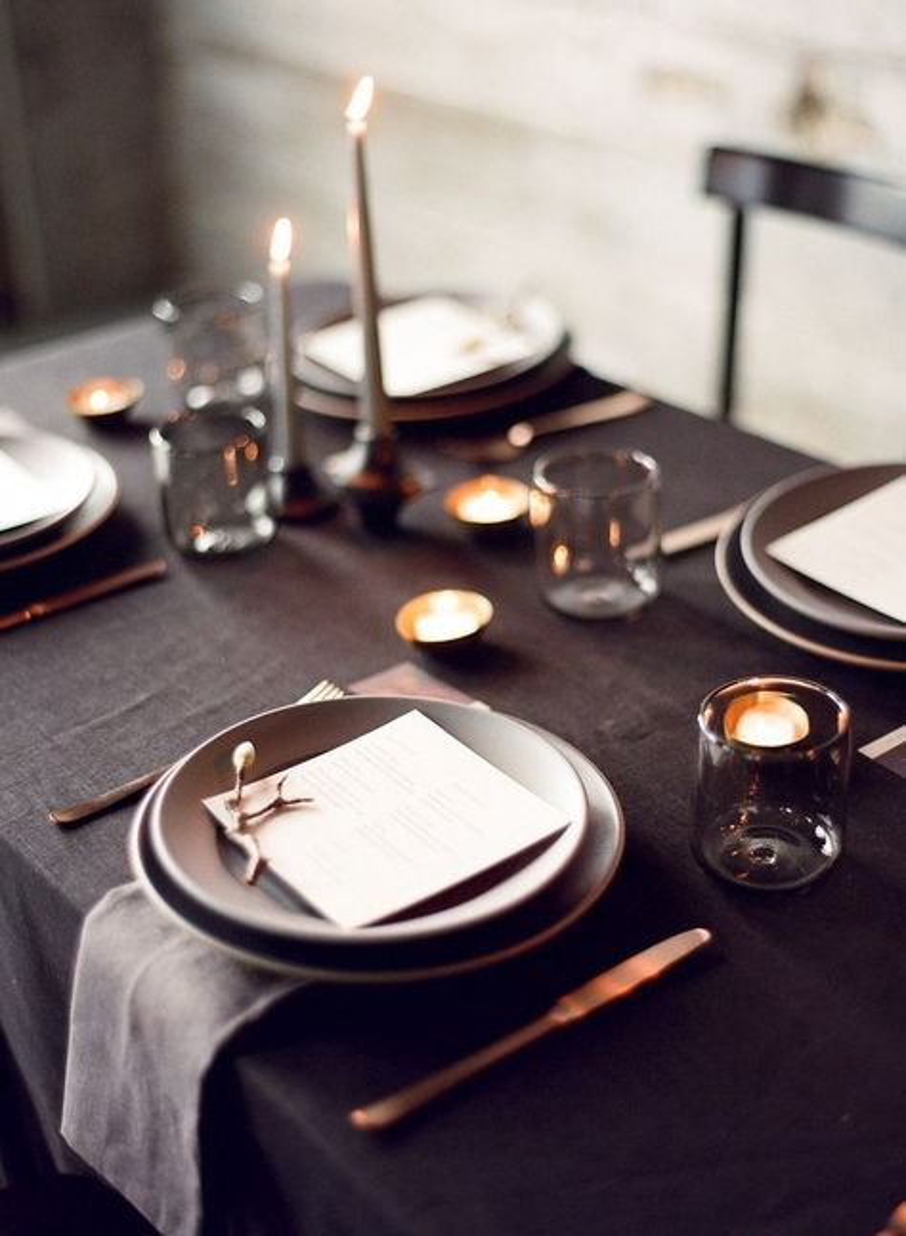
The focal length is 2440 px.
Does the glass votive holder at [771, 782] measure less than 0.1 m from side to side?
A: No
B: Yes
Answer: B: Yes
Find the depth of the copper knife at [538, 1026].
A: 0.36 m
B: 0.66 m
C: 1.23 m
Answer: C: 1.23 m
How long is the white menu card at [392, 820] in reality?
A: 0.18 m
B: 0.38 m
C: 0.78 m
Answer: A: 0.18 m
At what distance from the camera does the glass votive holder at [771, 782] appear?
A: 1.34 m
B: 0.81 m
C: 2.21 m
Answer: A: 1.34 m
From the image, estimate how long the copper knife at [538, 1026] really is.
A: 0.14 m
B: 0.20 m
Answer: B: 0.20 m
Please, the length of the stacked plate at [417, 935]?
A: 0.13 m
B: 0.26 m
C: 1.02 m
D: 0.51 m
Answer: B: 0.26 m
